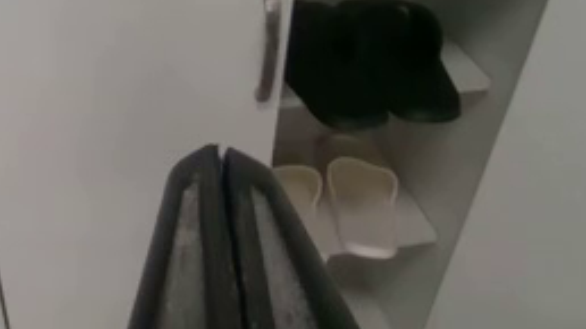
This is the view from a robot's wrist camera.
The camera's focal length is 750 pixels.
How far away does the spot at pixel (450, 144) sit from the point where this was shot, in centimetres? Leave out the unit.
84.2
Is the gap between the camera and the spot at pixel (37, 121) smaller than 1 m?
yes
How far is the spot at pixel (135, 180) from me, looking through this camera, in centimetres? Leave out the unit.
60.0
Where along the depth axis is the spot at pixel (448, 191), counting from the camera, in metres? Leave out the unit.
0.855
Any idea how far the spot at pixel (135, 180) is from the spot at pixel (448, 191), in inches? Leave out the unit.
15.4
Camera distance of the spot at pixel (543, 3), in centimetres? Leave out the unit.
67.5
